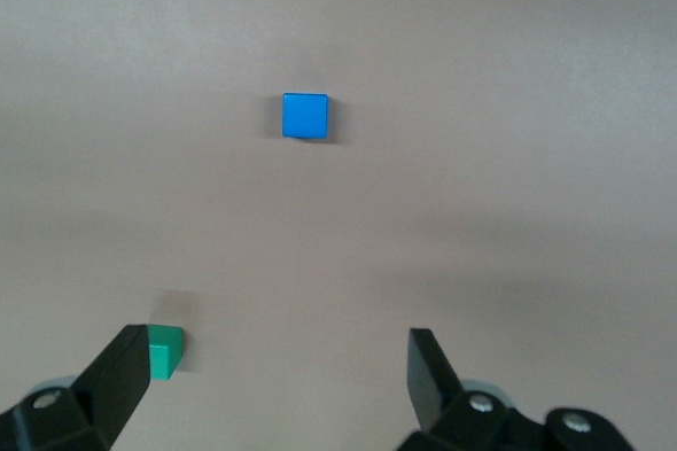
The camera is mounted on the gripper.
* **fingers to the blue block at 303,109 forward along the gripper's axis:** 35.0 cm.
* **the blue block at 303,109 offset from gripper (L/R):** 0.4 cm to the right.
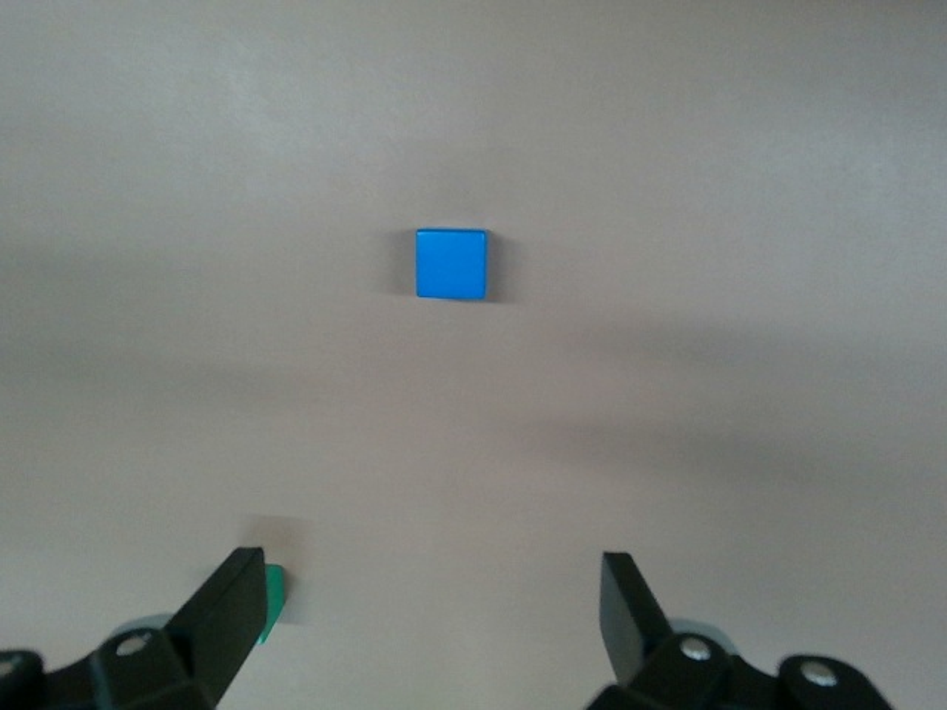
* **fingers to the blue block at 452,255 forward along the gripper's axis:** 25.9 cm.
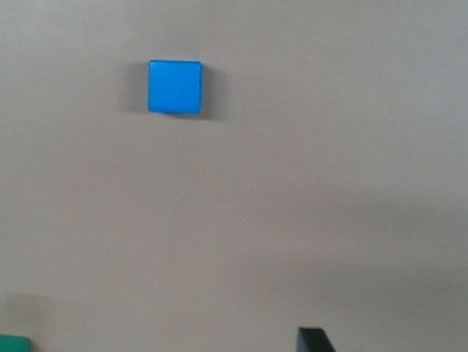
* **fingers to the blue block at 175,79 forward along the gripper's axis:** 34.8 cm.
